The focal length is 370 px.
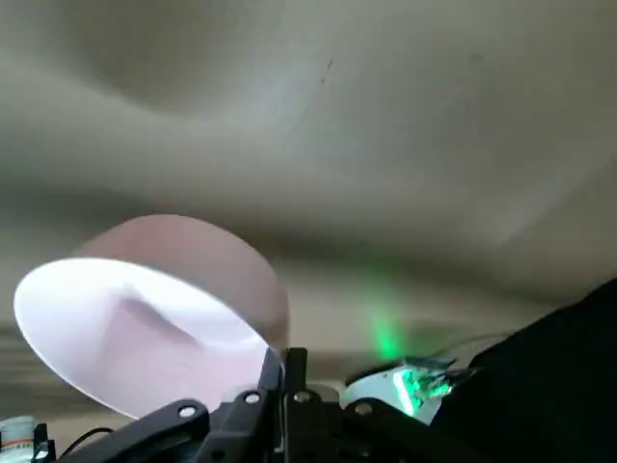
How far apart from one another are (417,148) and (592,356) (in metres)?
0.531

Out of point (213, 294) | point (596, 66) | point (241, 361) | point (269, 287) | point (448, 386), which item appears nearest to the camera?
point (213, 294)

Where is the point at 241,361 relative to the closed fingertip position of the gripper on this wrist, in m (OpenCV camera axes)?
(-0.030, 0.017, 0.054)

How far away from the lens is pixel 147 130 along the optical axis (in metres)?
0.253

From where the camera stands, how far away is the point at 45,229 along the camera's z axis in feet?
0.991

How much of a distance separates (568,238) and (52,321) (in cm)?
53.7

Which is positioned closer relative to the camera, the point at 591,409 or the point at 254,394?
the point at 254,394

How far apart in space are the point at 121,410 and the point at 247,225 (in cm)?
18.9

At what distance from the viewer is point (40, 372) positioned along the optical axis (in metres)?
0.480

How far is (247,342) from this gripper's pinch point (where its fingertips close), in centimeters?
6.2

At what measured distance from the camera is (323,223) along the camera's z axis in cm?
36.0

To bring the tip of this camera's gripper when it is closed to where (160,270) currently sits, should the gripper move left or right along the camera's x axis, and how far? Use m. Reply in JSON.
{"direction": "left", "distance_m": 0.040}

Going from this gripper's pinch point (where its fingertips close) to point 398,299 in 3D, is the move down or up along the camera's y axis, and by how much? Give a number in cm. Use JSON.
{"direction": "down", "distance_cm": 3.6}

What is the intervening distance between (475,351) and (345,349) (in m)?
0.316

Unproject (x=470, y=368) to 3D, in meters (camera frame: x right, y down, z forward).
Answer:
(0.335, 0.283, 0.772)

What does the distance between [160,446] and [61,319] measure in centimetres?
10.2

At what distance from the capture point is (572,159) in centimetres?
35.4

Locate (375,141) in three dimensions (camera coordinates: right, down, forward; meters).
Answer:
(0.052, -0.073, 0.295)

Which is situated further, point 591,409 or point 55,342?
point 591,409

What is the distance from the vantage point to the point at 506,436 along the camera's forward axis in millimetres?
677

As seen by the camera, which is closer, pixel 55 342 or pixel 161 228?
pixel 161 228

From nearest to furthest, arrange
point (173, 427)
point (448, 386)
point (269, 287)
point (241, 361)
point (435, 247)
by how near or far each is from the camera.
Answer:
point (173, 427) → point (269, 287) → point (241, 361) → point (435, 247) → point (448, 386)

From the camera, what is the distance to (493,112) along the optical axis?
0.294m

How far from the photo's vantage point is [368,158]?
1.011ft

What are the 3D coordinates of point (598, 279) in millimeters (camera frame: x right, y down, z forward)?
(452, 72, 580)

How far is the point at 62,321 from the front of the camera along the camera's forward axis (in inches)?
6.41

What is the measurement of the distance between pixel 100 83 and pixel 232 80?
79 millimetres
